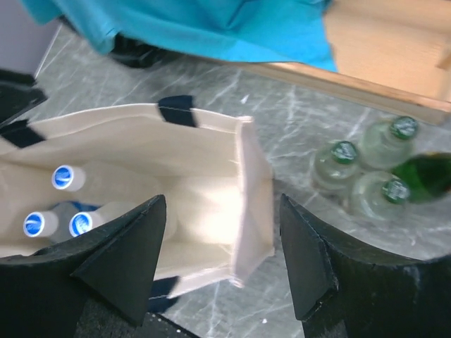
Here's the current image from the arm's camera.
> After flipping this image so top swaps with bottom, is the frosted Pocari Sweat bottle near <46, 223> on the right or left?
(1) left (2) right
(1) left
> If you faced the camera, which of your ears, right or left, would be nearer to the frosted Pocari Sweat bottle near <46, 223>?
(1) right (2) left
(1) right
